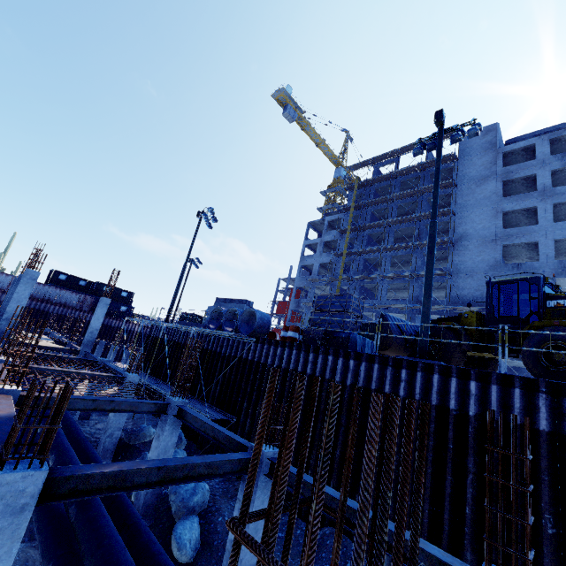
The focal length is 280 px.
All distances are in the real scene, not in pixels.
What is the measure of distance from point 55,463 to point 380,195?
48.4 metres

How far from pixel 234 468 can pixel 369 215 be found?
137ft

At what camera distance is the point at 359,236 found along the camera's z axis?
1695 inches

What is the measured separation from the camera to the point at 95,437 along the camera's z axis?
1497 centimetres

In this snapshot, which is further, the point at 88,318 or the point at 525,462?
the point at 88,318

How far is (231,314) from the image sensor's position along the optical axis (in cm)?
1905

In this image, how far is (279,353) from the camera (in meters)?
13.8

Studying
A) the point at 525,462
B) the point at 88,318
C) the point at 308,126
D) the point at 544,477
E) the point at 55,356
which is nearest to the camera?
the point at 525,462

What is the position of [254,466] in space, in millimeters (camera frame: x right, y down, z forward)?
(-107, 686, 1058)

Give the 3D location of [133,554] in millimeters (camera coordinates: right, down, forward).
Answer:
(-3661, 6682, 6953)

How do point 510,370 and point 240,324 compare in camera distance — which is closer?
point 240,324

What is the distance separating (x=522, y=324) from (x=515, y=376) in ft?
13.7

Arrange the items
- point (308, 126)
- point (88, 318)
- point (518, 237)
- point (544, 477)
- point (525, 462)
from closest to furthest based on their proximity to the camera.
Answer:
1. point (525, 462)
2. point (544, 477)
3. point (518, 237)
4. point (88, 318)
5. point (308, 126)

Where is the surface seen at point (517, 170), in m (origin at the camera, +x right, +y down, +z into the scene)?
(26.14, -12.55, 31.50)

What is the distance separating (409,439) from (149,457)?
1215cm

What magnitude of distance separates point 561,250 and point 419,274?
13.7m

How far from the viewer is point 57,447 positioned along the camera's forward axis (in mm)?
9797

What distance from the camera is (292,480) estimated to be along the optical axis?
6551mm

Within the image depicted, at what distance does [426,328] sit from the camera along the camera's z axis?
10.4 m

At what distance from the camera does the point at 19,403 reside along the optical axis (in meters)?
7.69

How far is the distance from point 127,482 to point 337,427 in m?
7.69

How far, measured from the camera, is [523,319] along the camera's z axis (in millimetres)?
10727

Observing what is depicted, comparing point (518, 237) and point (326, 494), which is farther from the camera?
point (518, 237)
